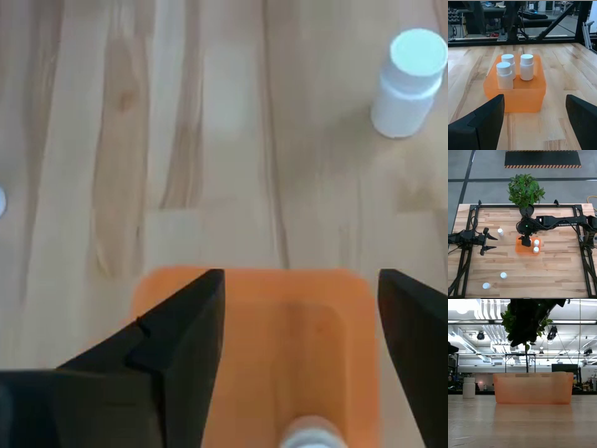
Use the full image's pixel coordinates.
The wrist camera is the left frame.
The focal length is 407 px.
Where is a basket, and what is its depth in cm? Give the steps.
Location: (249, 310)
Opposite edges: (291, 270), (291, 421)
Apparent size = 421 - 270 = 151 px
True size ≈ 9.4 cm
Depth = focal length · true size / apparent size = 407 · 9.4 / 151 = 25.3 cm
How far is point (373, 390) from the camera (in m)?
0.250
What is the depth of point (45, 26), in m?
0.371
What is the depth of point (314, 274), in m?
0.276
